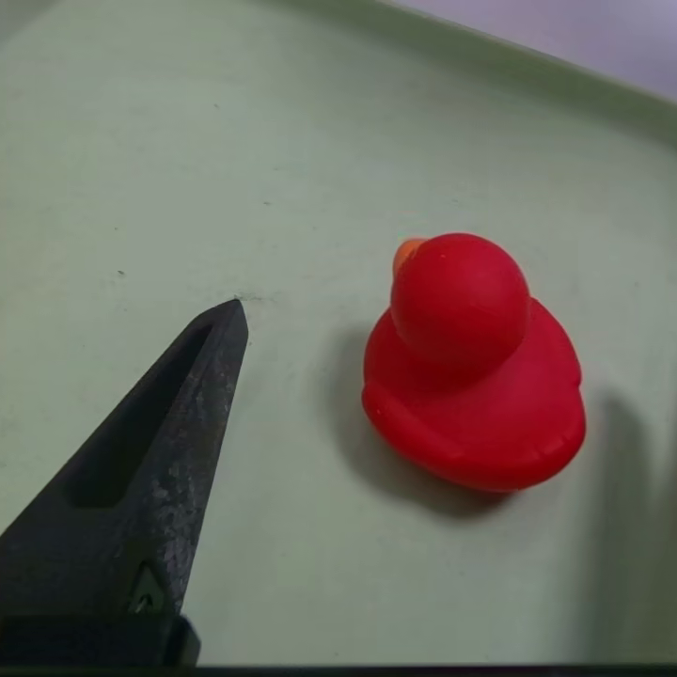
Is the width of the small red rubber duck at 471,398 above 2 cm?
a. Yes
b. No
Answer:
a.
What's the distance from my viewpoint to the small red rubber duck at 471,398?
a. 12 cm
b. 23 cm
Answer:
a.
